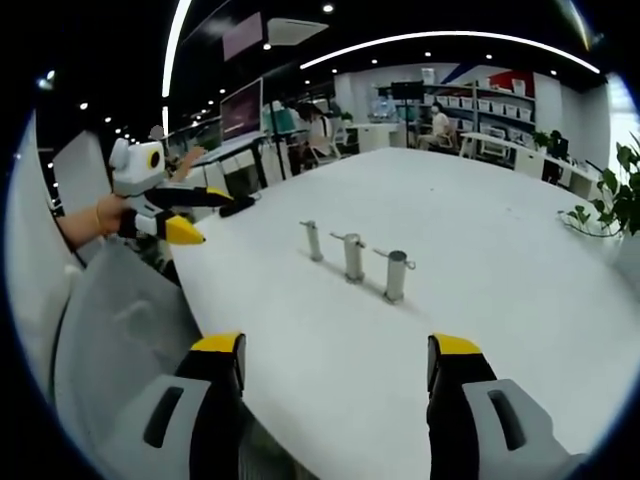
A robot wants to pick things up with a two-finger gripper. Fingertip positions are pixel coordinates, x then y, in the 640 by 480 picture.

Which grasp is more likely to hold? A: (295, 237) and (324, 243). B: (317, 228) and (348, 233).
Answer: A

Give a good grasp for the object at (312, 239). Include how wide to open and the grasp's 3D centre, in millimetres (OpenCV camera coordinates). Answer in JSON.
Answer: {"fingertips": [[303, 252], [320, 230]], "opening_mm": 57, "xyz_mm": [-26, -5, 307]}

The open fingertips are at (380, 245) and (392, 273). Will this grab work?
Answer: No

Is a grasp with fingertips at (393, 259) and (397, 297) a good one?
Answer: Yes

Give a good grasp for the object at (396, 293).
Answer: [[377, 275], [414, 278]]

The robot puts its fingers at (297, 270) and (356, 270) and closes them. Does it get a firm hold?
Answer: No

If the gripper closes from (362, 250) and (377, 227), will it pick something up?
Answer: No

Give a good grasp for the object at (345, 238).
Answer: [[334, 259], [373, 256]]

